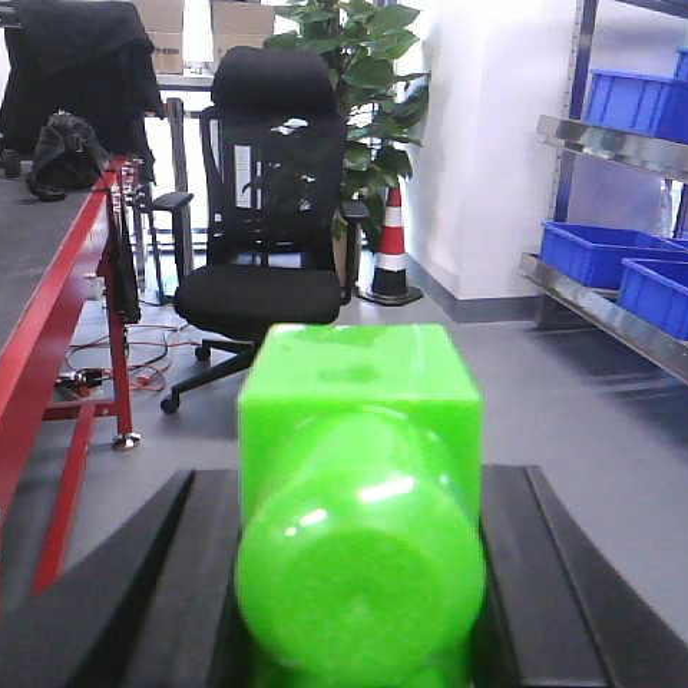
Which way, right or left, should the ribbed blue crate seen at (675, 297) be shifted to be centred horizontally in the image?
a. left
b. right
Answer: a. left
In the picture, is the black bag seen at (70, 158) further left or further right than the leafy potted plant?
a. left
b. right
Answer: a. left
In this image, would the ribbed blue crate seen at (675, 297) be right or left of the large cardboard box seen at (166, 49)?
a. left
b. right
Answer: b. right
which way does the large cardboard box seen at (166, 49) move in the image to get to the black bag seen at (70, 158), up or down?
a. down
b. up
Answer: a. down
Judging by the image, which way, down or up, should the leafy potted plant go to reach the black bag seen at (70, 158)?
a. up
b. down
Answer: b. down
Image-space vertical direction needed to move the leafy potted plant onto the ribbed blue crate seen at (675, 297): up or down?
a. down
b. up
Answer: a. down
